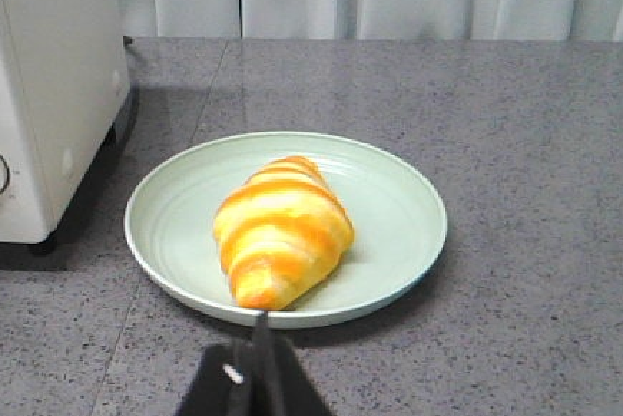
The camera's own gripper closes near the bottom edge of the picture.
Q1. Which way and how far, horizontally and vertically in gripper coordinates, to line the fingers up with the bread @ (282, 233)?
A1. Aligning the claw with the bread @ (282, 233) in the end effector's frame takes 2.1 centimetres to the right and 7.9 centimetres down.

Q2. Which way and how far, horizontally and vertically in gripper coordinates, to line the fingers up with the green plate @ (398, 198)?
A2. You'd move 10.1 centimetres to the right and 8.8 centimetres down.

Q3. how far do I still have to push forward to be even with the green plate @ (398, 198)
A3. Looks like 33.5 centimetres.

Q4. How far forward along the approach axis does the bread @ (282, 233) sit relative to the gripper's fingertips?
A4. Looks like 25.6 centimetres.

